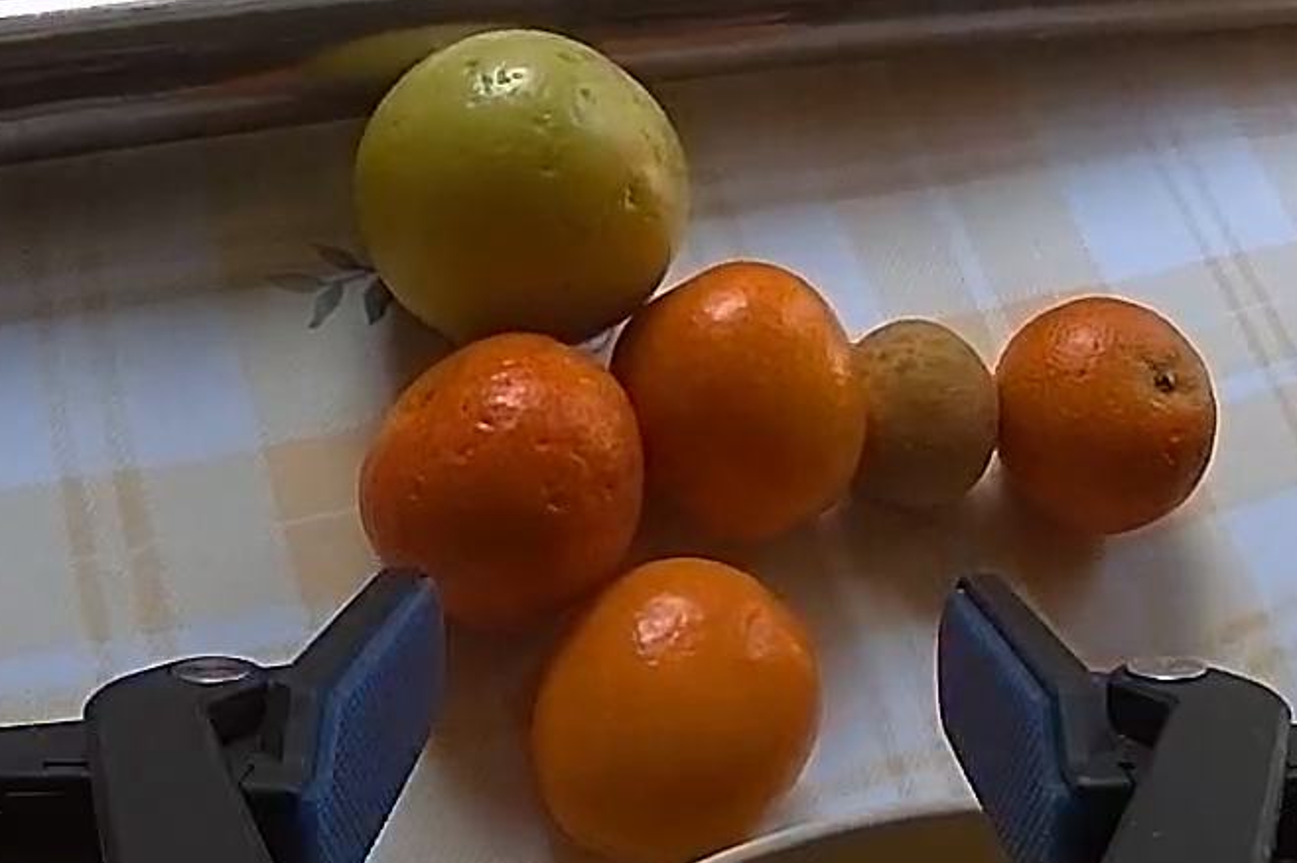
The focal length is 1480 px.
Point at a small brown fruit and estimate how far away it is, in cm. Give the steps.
Pixel: (925, 385)
Edges: (926, 320), (926, 509)
Size in the image = 509 - 320 = 189 px
Physical size ≈ 2.9 cm
Distance = focal length * physical size / size in the image = 1480 * 2.9 / 189 = 22.7 cm
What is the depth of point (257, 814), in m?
0.087
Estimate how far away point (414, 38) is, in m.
0.219
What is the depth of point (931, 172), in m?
0.264
